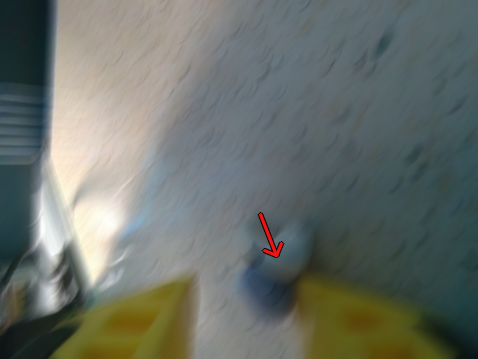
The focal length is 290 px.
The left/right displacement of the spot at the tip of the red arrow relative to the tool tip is 1.0 cm to the right.
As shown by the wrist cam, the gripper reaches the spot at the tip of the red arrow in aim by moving up.
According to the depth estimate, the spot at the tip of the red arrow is 9.2 cm from the camera.
